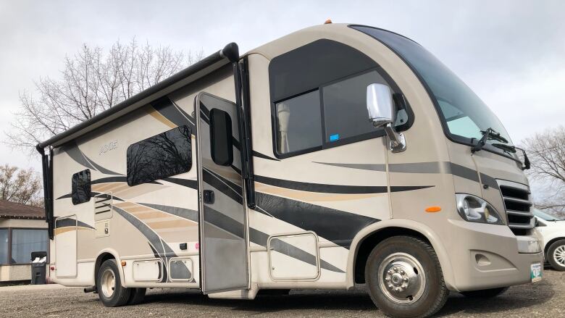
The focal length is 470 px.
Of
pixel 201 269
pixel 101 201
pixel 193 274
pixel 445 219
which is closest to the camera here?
pixel 445 219

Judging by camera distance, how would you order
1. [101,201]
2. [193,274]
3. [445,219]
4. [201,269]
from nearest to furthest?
[445,219] < [201,269] < [193,274] < [101,201]

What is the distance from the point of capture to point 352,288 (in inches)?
184

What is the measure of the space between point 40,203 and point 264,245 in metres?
41.8

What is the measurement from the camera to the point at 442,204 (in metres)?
4.02

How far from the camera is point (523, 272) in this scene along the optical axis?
4.19 m

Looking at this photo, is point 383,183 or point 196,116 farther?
point 196,116

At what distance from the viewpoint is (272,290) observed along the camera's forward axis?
5.66 m

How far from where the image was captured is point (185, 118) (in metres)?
6.50

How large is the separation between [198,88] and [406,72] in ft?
9.80

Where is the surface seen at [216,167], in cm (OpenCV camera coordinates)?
(-76, 10, 547)

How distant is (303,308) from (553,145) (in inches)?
1514

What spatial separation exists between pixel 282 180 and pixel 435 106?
5.99ft

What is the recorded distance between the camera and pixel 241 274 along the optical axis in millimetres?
5395

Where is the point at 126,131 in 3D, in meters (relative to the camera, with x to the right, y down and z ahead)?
(-2.50, -0.44, 7.59)

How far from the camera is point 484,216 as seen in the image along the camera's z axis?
13.5 ft

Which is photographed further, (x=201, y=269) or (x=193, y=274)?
(x=193, y=274)

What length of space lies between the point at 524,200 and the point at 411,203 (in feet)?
4.82

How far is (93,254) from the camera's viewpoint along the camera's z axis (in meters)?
7.83

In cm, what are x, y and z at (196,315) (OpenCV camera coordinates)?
(-102, 187, 566)

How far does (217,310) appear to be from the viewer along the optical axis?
239 inches

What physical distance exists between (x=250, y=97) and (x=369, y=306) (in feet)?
9.18
